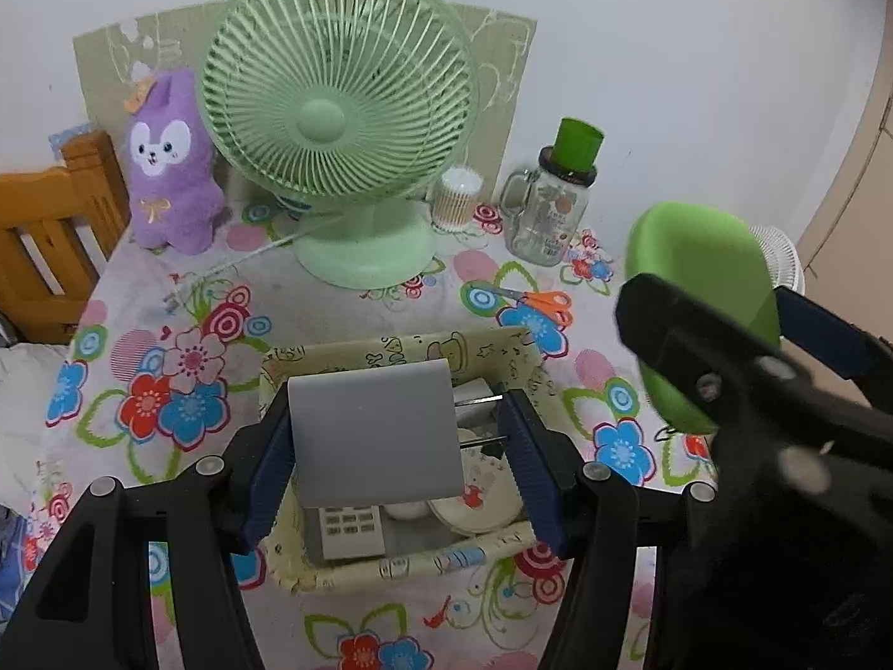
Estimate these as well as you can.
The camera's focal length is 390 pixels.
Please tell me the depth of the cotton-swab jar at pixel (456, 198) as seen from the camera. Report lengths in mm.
469 millimeters
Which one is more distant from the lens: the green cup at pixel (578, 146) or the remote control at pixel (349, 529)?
The green cup
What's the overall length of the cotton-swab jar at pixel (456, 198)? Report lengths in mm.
89 millimeters
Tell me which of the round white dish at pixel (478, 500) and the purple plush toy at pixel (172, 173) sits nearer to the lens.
The round white dish
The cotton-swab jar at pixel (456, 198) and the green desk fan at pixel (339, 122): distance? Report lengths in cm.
25.4 centimeters
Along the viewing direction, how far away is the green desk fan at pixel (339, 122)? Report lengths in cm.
24.1 centimeters
